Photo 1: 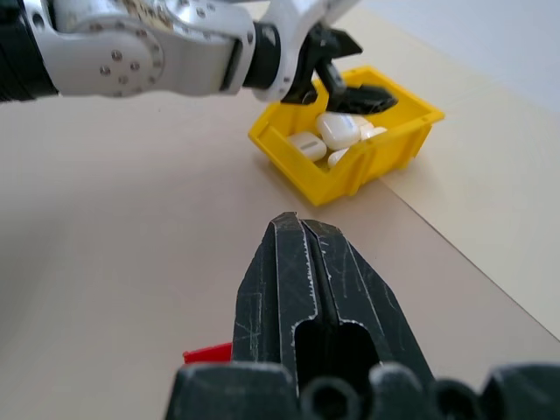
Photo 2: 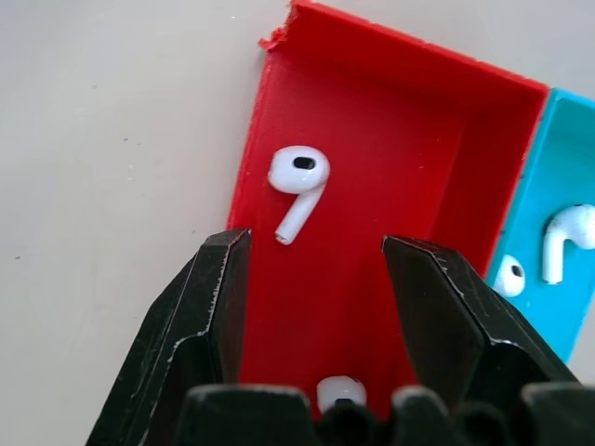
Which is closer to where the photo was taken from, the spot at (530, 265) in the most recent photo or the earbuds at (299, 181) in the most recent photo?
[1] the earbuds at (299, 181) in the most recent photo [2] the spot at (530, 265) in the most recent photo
[1] the earbuds at (299, 181) in the most recent photo
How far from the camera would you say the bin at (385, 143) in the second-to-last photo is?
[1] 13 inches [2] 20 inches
[1] 13 inches
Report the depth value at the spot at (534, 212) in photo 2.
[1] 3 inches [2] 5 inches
[2] 5 inches
